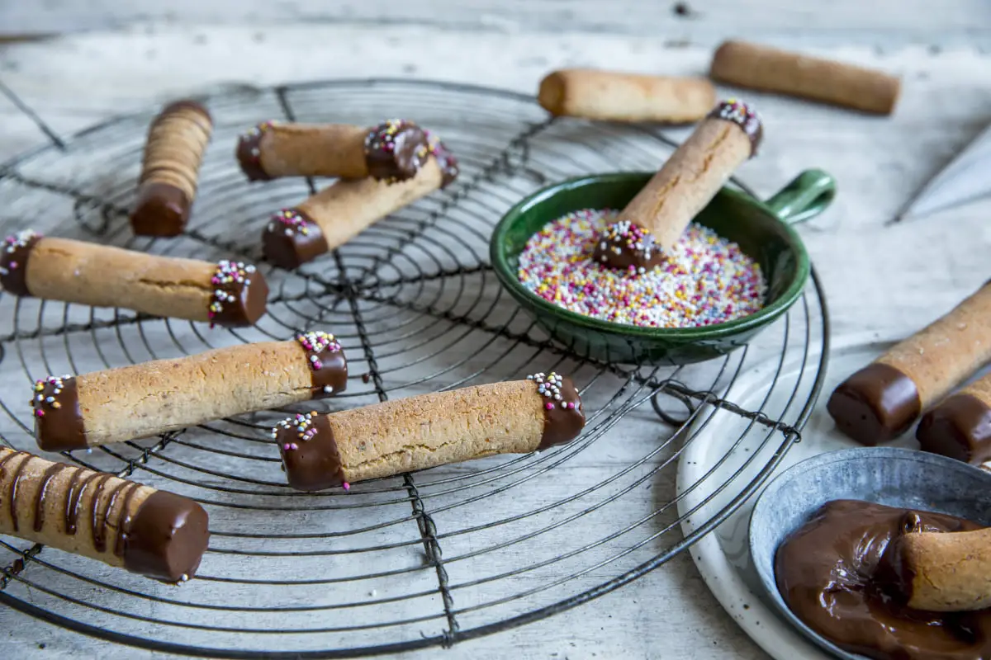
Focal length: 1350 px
What length does the pile of sprinkles at column 648, row 292 have? No need to be exact. Don't use digits. Answer: nine centimetres
What distance is the pile of sprinkles at column 648, row 292 from the camera at? No need to be exact. Don't use digits. Answer: forty-eight centimetres
